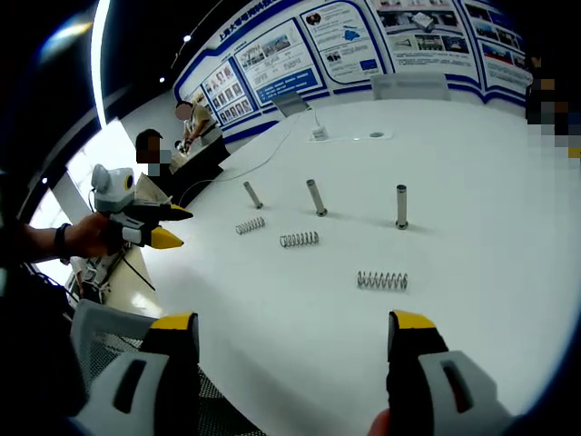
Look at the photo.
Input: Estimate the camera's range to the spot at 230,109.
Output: The depth is 283 centimeters.
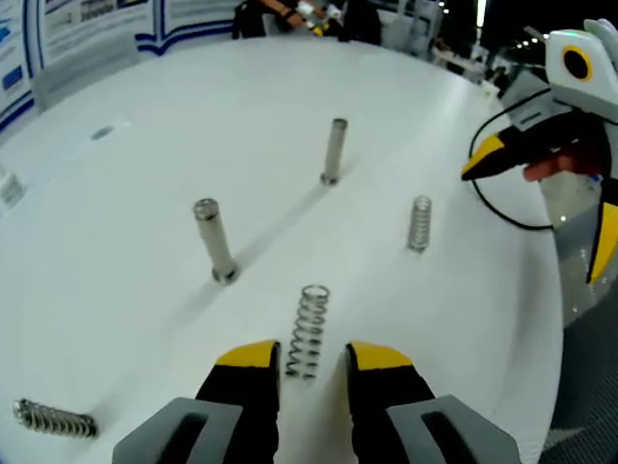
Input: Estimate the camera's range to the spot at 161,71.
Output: The depth is 47 centimeters.
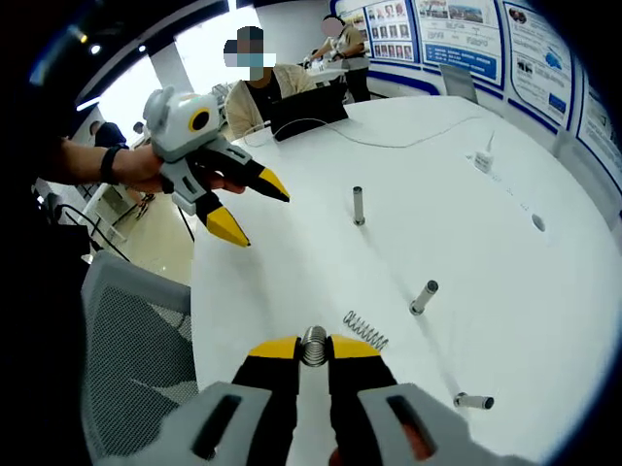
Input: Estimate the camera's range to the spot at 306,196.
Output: The depth is 33 centimeters.
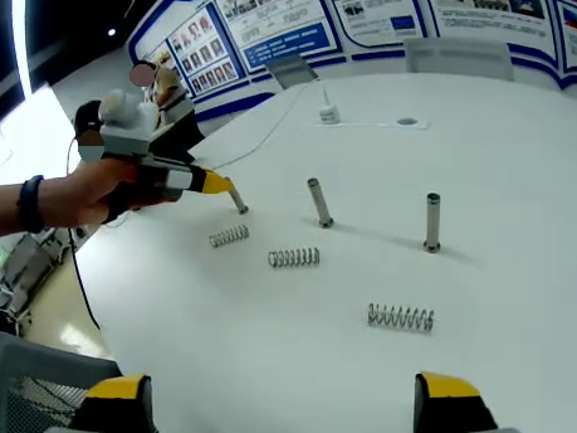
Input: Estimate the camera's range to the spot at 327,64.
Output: The depth is 213 centimeters.
